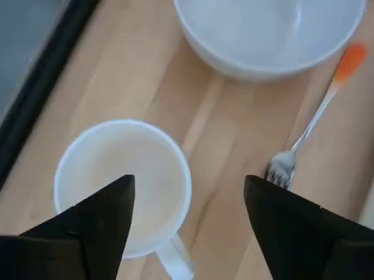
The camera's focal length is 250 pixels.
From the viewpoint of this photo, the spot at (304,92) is 260 mm away.
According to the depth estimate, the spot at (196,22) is 255 mm from the camera.
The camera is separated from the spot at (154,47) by 257 mm.
